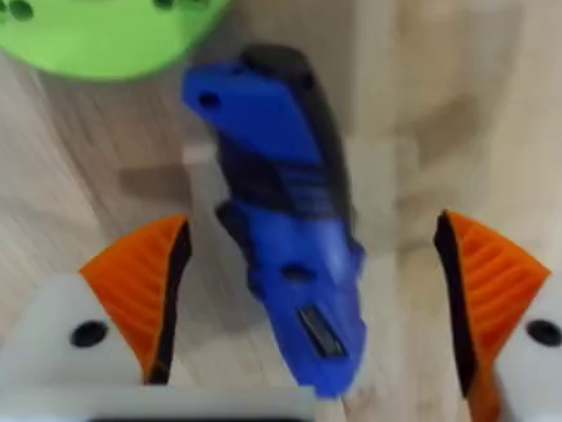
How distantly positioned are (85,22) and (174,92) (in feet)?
0.15

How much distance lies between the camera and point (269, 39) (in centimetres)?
17.6

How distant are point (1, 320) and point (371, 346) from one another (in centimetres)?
21.5

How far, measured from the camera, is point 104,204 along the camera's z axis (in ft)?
0.70

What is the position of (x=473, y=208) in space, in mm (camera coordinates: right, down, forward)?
(101, -1, 246)

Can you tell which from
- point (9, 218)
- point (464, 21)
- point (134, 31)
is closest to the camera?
point (134, 31)

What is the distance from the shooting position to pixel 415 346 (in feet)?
1.05

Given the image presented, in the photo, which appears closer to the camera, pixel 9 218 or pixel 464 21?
pixel 464 21

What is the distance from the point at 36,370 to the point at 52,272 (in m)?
0.11

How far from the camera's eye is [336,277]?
0.704ft

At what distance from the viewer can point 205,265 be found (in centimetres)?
24.6

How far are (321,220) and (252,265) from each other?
0.04 metres

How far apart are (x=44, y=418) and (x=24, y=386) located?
0.052ft

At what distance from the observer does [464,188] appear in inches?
9.31

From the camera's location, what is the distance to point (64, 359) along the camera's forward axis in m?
0.14

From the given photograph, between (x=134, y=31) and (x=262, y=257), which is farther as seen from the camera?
(x=262, y=257)

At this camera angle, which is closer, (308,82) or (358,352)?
(308,82)

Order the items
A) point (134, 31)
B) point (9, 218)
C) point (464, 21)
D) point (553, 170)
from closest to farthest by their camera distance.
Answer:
point (134, 31), point (464, 21), point (9, 218), point (553, 170)

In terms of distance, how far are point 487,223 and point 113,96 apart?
0.20 metres

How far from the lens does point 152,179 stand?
0.688 ft

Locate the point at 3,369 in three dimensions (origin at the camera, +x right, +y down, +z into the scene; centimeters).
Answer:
(-7.8, 4.5, 13.8)

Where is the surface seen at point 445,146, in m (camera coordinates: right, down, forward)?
(0.077, -0.030, 0.218)

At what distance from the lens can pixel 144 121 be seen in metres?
0.19
